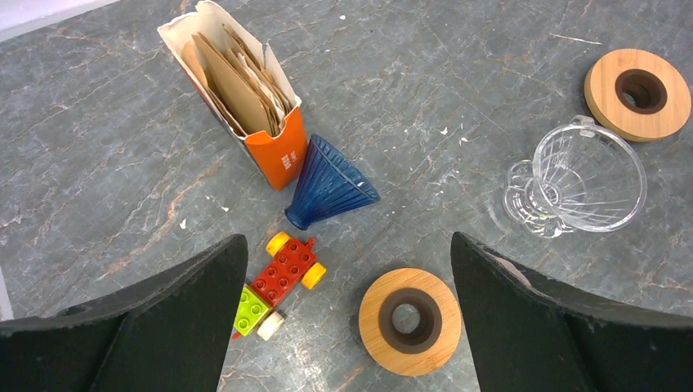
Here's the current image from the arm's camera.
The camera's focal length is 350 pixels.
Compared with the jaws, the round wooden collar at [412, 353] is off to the right.
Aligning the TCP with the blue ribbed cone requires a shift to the left.
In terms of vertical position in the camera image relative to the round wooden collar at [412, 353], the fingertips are further up.
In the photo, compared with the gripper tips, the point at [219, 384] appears lower.
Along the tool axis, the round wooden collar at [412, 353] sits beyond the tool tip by 1.6 cm.
